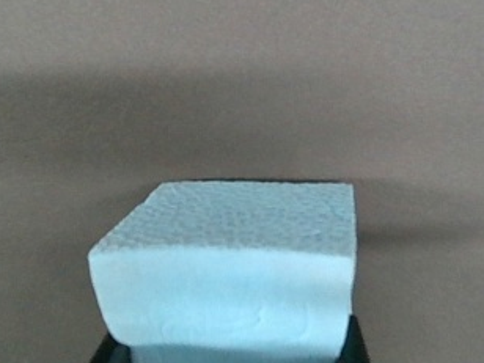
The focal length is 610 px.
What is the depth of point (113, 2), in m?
0.18
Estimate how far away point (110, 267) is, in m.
0.13
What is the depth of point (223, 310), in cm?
13.2
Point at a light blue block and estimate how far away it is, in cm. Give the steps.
Location: (222, 280)
Endpoints: (116, 338), (341, 344)
Apparent span = sqrt((341 - 116)^2 + (344 - 338)^2) = 225 px
True span ≈ 5.1 cm
Distance = focal length * true span / apparent span = 610 * 5.1 / 225 = 13.8 cm
